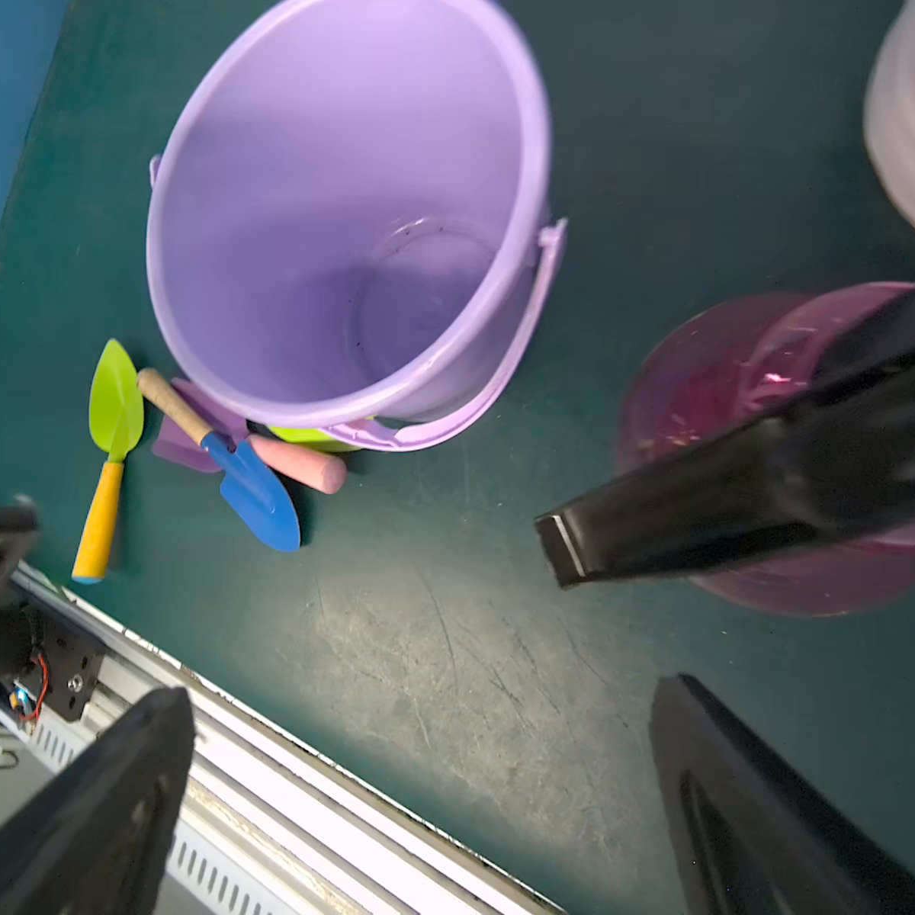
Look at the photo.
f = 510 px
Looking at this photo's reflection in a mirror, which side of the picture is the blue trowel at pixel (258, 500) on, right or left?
right
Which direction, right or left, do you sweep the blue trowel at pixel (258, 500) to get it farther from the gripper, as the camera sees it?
left
